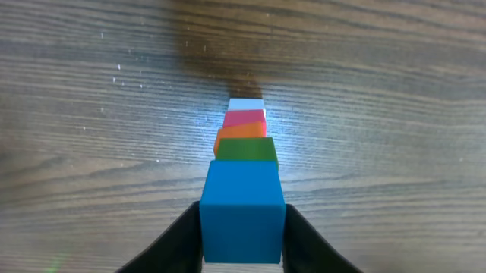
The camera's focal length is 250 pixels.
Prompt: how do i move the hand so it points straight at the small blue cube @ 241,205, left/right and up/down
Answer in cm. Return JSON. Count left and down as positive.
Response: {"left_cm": 0.0, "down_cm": -2.1}

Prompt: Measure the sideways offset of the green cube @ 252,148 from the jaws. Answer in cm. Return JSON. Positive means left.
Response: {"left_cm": -0.4}

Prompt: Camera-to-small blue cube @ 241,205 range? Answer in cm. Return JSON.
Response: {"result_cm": 7.4}

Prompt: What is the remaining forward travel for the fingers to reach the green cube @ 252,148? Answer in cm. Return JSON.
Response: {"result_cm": 1.6}

